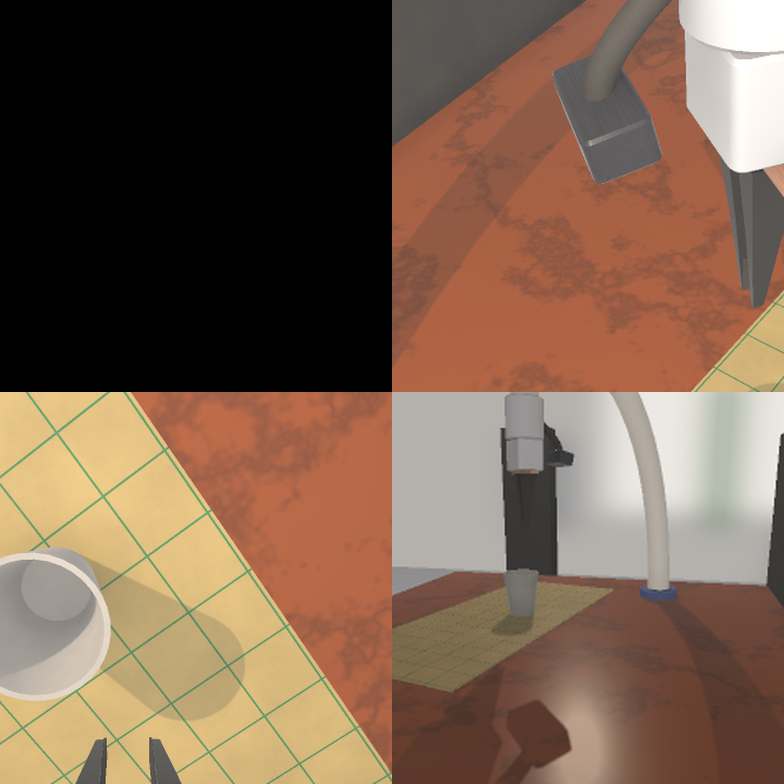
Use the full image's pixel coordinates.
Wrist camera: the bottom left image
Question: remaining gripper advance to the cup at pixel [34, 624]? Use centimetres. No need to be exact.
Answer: 17 centimetres.

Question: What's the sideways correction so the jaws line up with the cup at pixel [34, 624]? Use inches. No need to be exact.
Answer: Left 2 inches.

